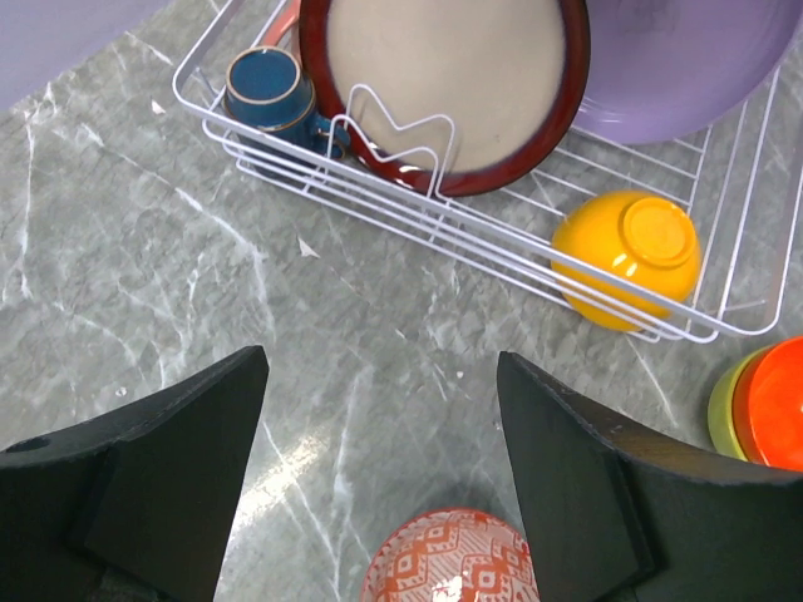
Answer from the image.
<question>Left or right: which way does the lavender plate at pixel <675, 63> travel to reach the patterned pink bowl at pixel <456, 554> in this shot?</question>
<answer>left</answer>
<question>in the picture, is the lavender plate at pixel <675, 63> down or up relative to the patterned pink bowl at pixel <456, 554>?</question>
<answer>up</answer>
